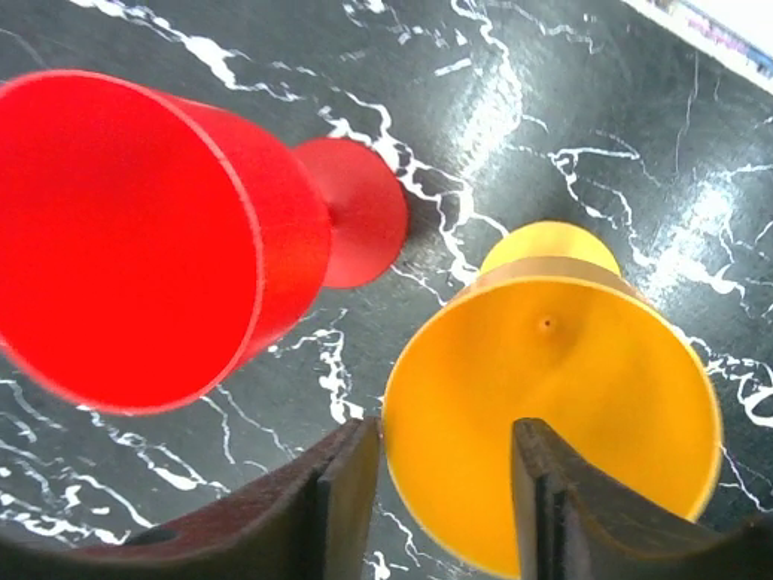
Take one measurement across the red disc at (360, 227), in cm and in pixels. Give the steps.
Physical size ≈ 6.9 cm
Opposite edges: (341, 139), (372, 279)
Apparent size = √((372 - 341)² + (279 - 139)²) = 143 px
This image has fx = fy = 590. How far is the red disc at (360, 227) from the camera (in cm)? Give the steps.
Distance from the camera = focal length × physical size / apparent size = 590 × 6.9 / 143 = 28.5 cm
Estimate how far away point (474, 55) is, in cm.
26.7
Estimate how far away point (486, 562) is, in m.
0.157
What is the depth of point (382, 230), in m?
0.293
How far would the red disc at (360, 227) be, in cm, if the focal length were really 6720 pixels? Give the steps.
Distance from the camera = focal length × physical size / apparent size = 6720 × 6.9 / 143 = 324.3 cm
